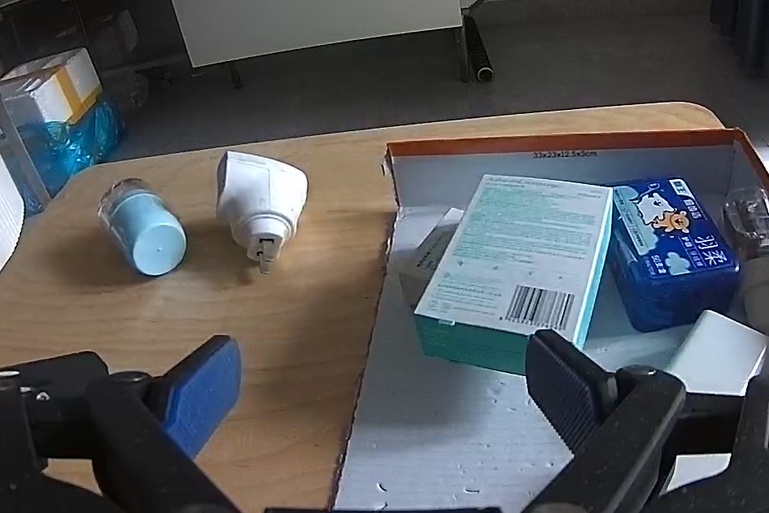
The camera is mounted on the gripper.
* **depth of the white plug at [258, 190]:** 36.5 cm
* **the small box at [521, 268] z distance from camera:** 25.2 cm
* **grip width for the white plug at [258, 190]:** 5.1 cm
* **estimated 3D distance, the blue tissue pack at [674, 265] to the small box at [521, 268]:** 8.1 cm
